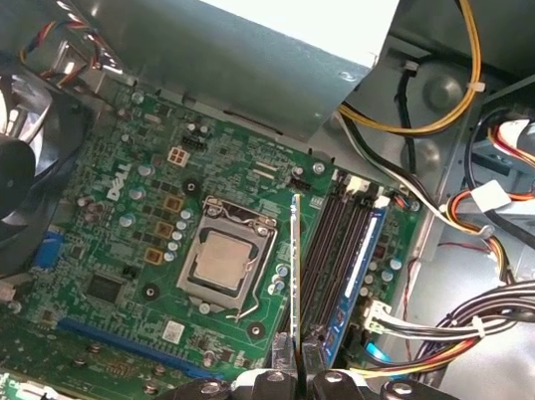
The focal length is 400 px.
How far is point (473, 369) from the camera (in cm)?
29.8
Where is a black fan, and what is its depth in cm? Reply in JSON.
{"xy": [18, 141], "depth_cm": 16.3}
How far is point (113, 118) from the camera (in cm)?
25.8
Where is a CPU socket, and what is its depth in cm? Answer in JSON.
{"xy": [232, 243], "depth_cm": 26.3}
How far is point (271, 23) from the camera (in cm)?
13.2
